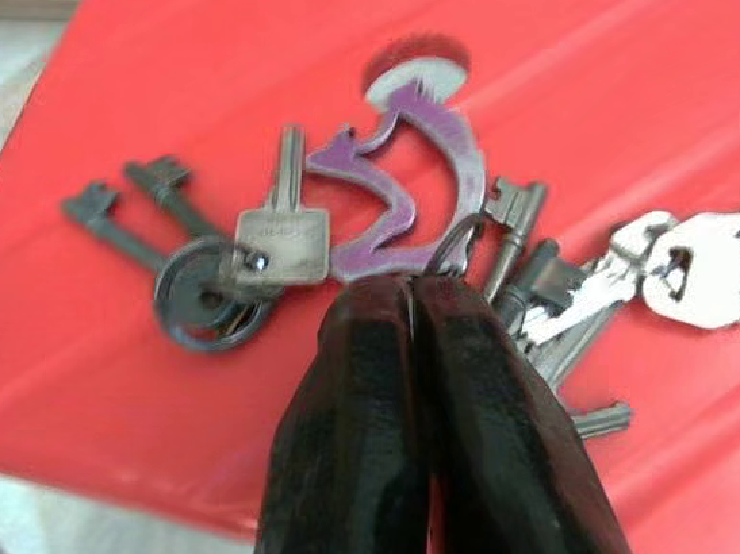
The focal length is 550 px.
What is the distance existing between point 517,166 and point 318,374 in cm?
8.3

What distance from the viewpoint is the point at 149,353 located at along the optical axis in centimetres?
12.4

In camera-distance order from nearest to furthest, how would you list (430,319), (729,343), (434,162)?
(430,319) → (729,343) → (434,162)

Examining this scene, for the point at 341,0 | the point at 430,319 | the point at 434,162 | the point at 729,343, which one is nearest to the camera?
the point at 430,319

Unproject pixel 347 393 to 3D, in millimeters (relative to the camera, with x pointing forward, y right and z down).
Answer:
(61, -3, 13)

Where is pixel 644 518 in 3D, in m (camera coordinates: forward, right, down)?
(0.096, 0.049, 0.043)

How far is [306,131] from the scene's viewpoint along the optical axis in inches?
5.72

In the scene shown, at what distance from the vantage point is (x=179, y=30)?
17.1cm

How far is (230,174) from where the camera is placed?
0.470 feet

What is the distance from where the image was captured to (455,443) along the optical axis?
0.060m

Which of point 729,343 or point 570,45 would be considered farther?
point 570,45

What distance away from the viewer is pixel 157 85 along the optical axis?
0.163 meters

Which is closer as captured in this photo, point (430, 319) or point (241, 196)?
point (430, 319)

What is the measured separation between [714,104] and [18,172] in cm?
18.3

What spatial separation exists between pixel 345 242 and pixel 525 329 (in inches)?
1.77

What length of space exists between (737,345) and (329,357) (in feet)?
0.279

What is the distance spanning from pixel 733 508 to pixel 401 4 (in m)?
0.147

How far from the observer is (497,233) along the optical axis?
12.1 cm

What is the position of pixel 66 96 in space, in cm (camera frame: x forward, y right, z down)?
(16.6, -9.0, -5.4)

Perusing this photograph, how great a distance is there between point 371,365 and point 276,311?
64mm

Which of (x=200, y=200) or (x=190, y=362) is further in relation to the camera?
(x=200, y=200)

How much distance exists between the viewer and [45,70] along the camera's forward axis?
0.173 meters

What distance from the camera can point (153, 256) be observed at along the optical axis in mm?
132
